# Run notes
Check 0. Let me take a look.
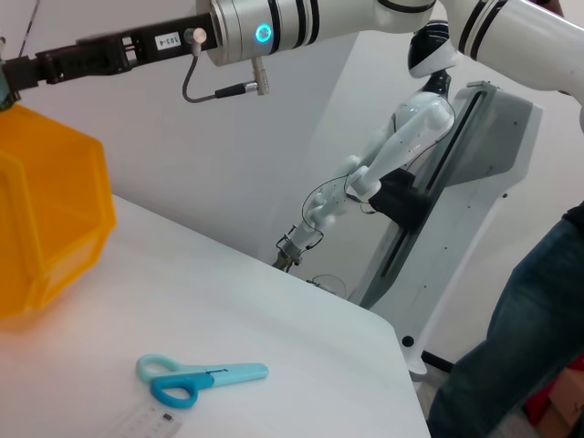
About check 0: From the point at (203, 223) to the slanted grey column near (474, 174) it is 1.36 m.
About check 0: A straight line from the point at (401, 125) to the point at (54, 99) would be 1.40 m long.
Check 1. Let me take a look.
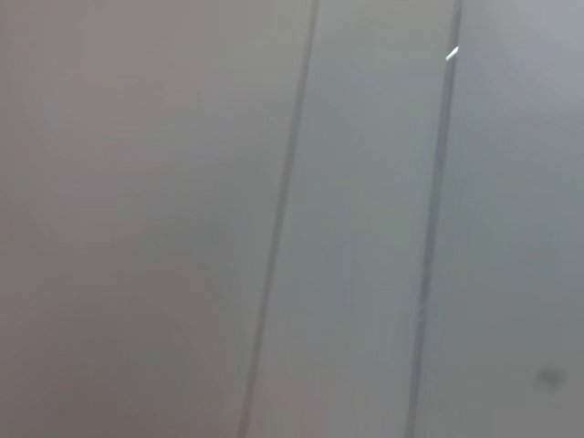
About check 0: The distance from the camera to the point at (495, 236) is 2.78 m.
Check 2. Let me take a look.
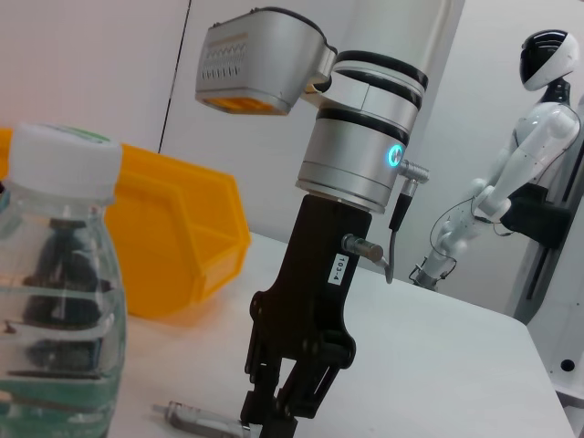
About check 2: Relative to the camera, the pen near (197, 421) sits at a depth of 0.34 m.
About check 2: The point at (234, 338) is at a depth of 0.49 m.
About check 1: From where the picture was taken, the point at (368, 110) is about 0.55 m away.
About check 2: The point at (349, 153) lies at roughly 0.30 m from the camera.
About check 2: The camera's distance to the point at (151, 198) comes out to 0.44 m.
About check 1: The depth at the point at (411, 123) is 0.56 m.
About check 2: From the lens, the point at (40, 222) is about 0.17 m away.
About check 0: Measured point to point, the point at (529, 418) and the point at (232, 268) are 2.47 m apart.
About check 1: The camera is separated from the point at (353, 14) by 0.55 m.
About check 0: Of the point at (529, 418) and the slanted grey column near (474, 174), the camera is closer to the slanted grey column near (474, 174).
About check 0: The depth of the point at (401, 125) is 1.96 m.
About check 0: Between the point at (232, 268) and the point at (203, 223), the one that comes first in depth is the point at (232, 268).
